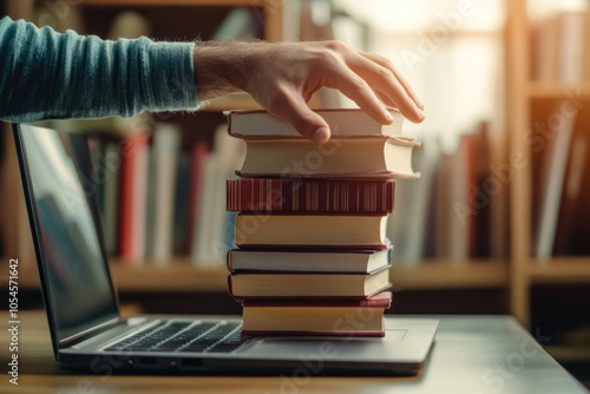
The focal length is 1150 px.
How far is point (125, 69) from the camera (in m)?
1.17
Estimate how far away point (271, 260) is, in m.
1.09
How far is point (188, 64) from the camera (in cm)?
116.2
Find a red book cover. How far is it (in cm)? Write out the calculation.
Position in the image: (310, 195)
Opposite edges: (227, 194), (393, 196)
Span in pixels = sqrt((393 - 227)^2 + (196 - 194)^2) = 166 px
Actual span: about 15.6 cm
Depth = focal length * actual span / span in pixels = 1150 * 15.6 / 166 = 108.1 cm
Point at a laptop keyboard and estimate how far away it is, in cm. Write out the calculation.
Position in the image: (185, 337)
Opposite edges: (105, 349), (248, 336)
Span in pixels = sqrt((248 - 105)^2 + (349 - 336)^2) = 144 px
Actual span: about 13.7 cm
Depth = focal length * actual span / span in pixels = 1150 * 13.7 / 144 = 109.4 cm
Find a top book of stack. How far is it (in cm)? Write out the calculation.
Position in the image: (332, 117)
Opposite edges: (229, 125), (402, 122)
Span in pixels = sqrt((402 - 229)^2 + (125 - 122)^2) = 173 px
Actual span: about 16.3 cm
Depth = focal length * actual span / span in pixels = 1150 * 16.3 / 173 = 108.4 cm
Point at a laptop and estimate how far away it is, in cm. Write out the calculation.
Position in the image: (158, 334)
Opposite edges: (31, 228), (413, 373)
Span in pixels = sqrt((413 - 31)^2 + (373 - 228)^2) = 409 px
Actual span: about 38.6 cm
Depth = focal length * actual span / span in pixels = 1150 * 38.6 / 409 = 108.5 cm
